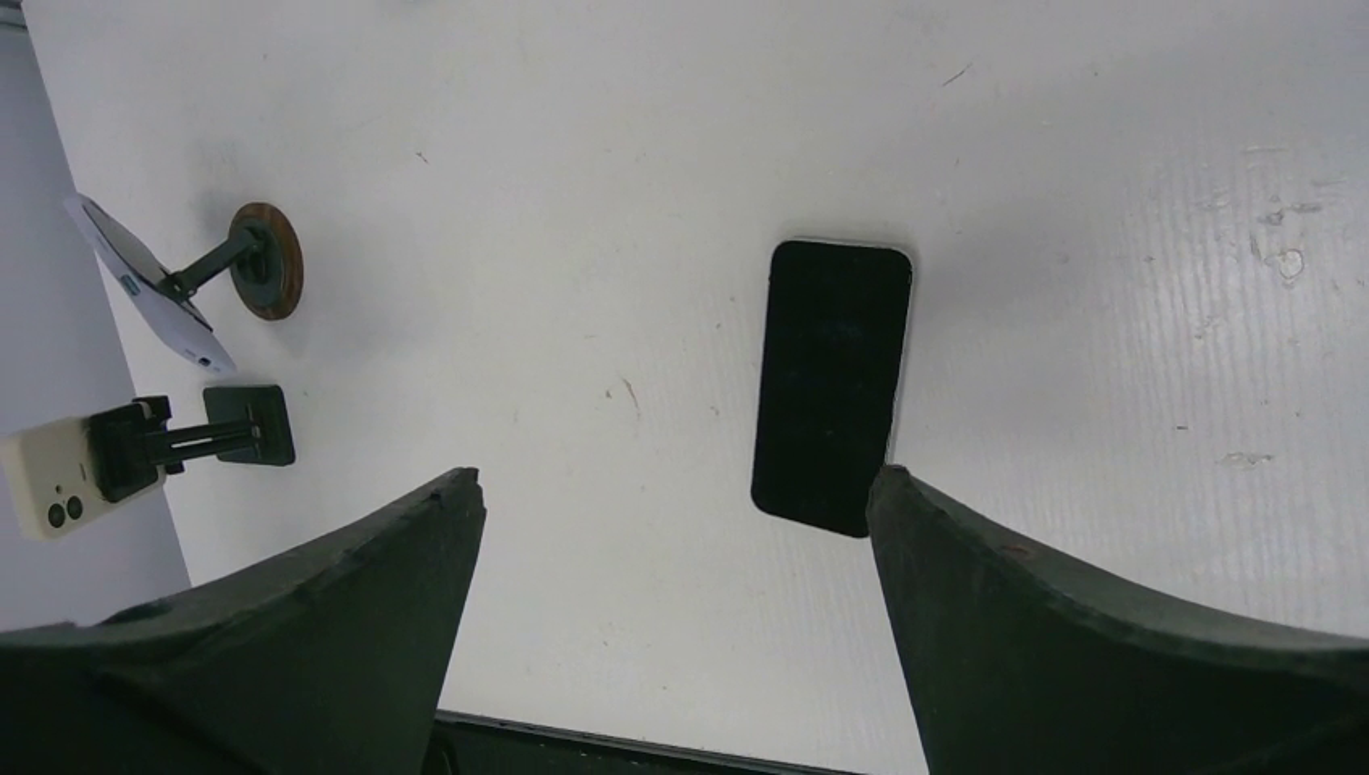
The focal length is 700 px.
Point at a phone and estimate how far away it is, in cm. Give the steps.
Pixel: (838, 283)
Edges: (810, 525), (845, 244)
Span in the image = sqrt((845 - 810)^2 + (525 - 244)^2) = 283 px
Real span ≈ 14.3 cm
Distance = focal length * real span / span in the image = 700 * 14.3 / 283 = 35.4 cm
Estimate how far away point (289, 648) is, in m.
0.08
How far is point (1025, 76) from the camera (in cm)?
28.4
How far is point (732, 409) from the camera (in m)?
0.38
